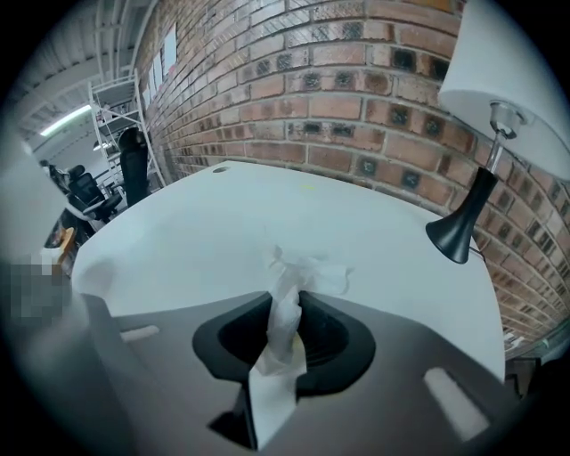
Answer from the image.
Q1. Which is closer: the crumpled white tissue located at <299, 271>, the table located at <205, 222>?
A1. crumpled white tissue

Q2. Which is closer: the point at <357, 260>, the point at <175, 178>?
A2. point at <357, 260>

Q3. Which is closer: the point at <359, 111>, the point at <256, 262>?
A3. point at <256, 262>

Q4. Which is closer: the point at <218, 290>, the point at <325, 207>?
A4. point at <218, 290>

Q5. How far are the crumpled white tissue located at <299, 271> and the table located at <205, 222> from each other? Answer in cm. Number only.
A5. 16.7

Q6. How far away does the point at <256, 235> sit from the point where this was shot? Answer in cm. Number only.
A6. 17.4

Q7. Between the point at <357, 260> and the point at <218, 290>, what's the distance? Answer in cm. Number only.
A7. 15.3

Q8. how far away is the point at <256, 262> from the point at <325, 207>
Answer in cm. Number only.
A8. 14.8

